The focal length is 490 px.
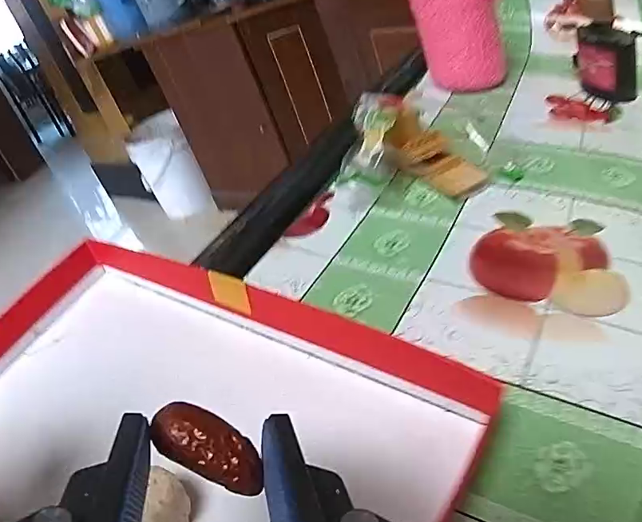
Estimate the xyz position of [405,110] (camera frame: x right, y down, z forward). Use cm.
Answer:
(6.3, -10.6, 33.7)

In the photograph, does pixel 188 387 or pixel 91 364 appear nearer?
pixel 188 387

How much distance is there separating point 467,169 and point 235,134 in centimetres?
136.7

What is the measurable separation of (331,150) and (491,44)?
0.592 ft

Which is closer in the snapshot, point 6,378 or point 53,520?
point 53,520

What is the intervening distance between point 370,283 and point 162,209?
6.309 ft

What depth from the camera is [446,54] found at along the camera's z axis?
0.398 metres

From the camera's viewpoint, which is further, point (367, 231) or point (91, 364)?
point (367, 231)

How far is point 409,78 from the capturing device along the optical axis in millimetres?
468

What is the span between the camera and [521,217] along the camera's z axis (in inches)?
10.74

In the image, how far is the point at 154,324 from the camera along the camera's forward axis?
0.831 feet

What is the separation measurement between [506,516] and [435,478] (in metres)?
0.031

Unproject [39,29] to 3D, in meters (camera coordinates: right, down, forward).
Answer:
(-1.136, -1.042, 1.701)

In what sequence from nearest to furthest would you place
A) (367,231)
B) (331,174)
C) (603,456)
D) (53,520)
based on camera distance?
(53,520)
(603,456)
(367,231)
(331,174)

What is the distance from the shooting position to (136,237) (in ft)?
6.296

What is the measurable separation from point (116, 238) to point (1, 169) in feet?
6.401

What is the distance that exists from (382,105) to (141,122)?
1859 mm

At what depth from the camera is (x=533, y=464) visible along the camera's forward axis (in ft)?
0.537

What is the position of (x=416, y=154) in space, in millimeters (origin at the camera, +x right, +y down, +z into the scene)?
(65, -70, 319)

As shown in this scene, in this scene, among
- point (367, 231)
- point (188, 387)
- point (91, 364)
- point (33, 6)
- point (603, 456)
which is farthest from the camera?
point (33, 6)

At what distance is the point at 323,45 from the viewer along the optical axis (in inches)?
53.64

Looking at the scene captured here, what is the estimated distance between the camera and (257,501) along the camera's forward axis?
0.168m

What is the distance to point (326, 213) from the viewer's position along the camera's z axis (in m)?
0.322
